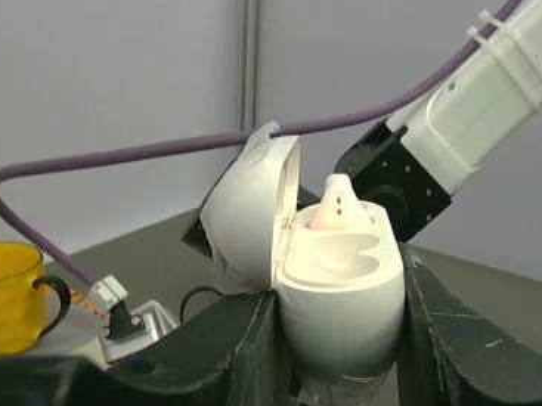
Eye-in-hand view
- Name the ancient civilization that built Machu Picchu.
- Machu Picchu was built by the Inca.
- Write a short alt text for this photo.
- A gripper holds an open white case with a small white piece in it, near a yellow mug and a purple cable.
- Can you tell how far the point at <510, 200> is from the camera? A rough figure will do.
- 81 cm.
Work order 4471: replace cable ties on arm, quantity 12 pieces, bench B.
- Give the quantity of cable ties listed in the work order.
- The work order lists 12 pieces.
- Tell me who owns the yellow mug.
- I can't tell from the photo who owns the yellow mug.
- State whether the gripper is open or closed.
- Closed around an object
